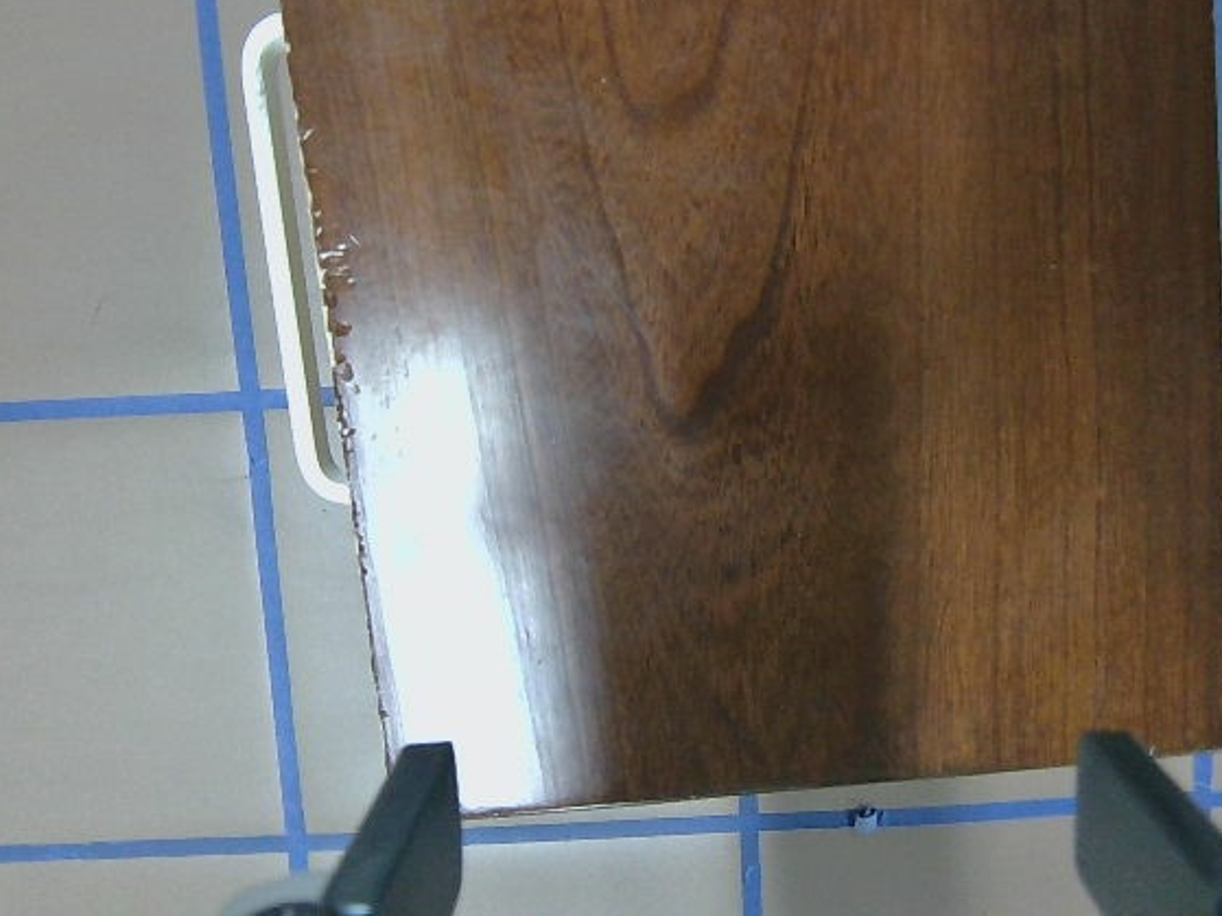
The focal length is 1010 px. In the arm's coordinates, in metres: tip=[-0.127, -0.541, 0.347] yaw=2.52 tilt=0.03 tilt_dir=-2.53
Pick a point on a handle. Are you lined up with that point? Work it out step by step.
Handle: pixel (285, 285)
Where the gripper would land: (722, 546)
Gap right in the picture ≈ -0.147 m
Gap up in the picture ≈ 0.083 m
Picture right, in the arm's axes = (cos(yaw), sin(yaw)) = (cos(2.52), sin(2.52)) = (-0.813, 0.582)
Picture up, in the arm's axes = (-sin(yaw), cos(yaw)) = (-0.582, -0.813)
Move = gap right × picture right + gap up × picture up = -0.147 × (-0.813, 0.582) + 0.083 × (-0.582, -0.813) = (0.071, -0.153) m
Goal = tip + move = (-0.127, -0.541) + (0.071, -0.153) = (-0.056, -0.694) m
Length of the move = √(0.071² + (-0.153)²) = 0.169 m
Lined up (within 0.02 m)? 0.169 ≥ 0.02, so no
